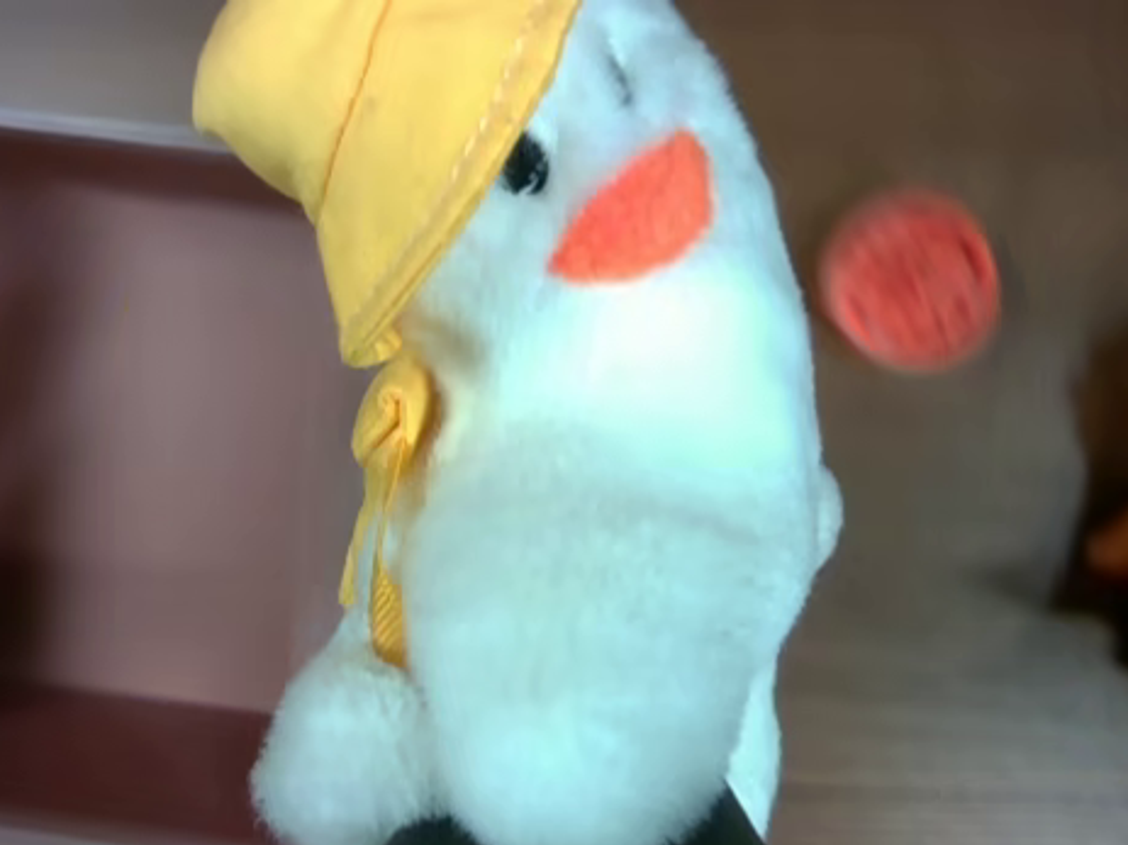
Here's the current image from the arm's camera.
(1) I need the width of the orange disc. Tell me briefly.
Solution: Looks like 5.3 centimetres.
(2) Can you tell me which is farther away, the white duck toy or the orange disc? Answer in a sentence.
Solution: The orange disc is further.
